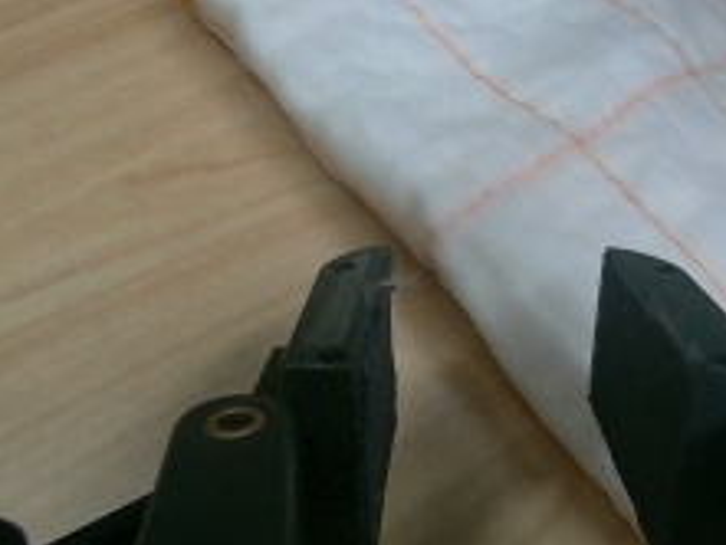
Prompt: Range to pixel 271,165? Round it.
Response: 6 in

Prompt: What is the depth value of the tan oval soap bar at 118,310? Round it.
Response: Not in this picture

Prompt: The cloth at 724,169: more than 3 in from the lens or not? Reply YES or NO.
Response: YES

